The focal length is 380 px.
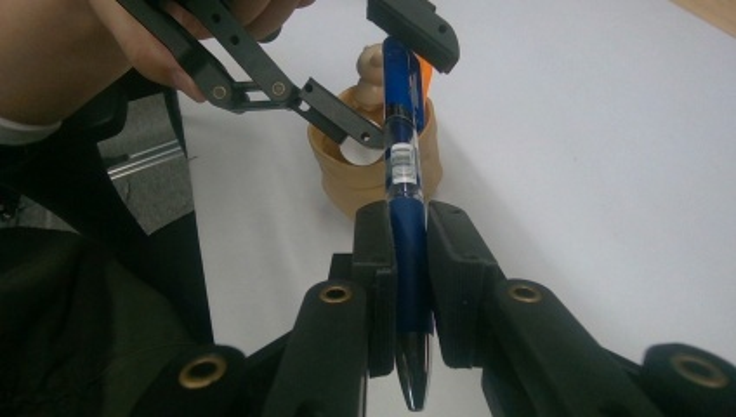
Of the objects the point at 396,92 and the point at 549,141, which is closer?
the point at 396,92

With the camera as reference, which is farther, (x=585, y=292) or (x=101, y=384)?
(x=101, y=384)

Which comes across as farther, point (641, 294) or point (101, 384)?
point (101, 384)

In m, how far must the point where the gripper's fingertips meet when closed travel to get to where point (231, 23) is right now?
0.101

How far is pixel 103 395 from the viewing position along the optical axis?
0.823 feet

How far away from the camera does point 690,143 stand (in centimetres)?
28.6

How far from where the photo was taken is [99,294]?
0.299 meters

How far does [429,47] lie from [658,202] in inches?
8.78

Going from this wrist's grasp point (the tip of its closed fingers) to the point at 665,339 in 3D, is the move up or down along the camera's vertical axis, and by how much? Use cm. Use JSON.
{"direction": "down", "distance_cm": 6.8}

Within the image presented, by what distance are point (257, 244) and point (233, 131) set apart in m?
0.124

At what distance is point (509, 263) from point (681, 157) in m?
0.163

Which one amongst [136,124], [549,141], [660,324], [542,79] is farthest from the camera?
[136,124]

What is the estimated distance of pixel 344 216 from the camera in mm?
279

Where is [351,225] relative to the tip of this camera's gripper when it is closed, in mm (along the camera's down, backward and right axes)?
(6, -163, -22)

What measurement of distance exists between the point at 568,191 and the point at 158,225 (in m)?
1.155

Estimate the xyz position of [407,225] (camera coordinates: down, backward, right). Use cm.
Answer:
(0.4, -8.9, 0.9)

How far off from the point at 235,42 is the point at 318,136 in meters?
0.096

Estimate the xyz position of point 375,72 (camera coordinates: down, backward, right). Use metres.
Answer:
(-0.079, -0.219, 0.004)

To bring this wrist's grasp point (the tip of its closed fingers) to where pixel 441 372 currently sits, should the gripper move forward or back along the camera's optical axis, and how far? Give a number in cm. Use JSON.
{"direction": "forward", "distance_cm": 10.4}

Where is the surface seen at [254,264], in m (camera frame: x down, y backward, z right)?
(0.040, -0.265, -0.081)

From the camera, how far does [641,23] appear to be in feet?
1.211

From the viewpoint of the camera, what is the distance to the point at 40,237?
0.329 m

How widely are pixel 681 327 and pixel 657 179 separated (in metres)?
0.109

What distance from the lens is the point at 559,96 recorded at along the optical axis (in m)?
0.326

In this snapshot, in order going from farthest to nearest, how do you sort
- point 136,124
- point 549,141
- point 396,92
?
1. point 136,124
2. point 549,141
3. point 396,92

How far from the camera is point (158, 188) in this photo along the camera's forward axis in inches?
47.20

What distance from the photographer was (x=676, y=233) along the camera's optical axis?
0.247 m
